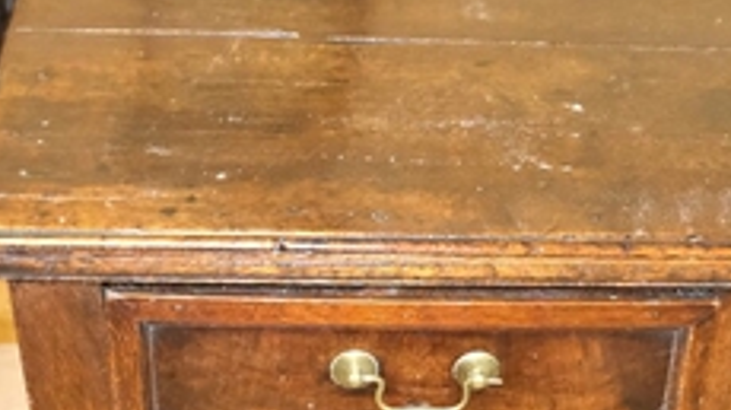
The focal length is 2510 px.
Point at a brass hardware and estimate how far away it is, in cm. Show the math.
Location: (373, 376)
Edges: (328, 376), (500, 382)
Apparent size = √((500 - 328)² + (382 - 376)²) = 172 px
True size ≈ 10.6 cm
Distance = focal length · true size / apparent size = 2510 · 10.6 / 172 = 154.7 cm
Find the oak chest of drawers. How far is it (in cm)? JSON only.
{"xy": [649, 408], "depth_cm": 161.6}
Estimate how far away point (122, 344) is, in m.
1.524
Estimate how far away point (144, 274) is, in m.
1.485
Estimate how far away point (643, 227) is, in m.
1.526
